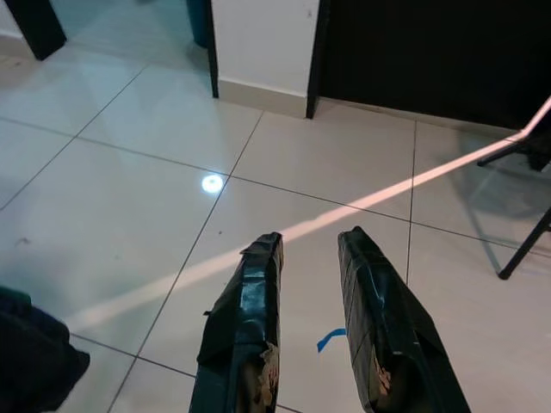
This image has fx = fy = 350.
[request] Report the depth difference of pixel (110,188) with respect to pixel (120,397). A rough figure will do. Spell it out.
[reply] twenty-nine centimetres
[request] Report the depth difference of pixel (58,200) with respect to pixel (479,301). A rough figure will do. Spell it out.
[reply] thirteen centimetres
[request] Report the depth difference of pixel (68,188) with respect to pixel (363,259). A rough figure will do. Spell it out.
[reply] eighty-nine centimetres
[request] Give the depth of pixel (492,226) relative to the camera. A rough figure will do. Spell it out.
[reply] ninety-six centimetres
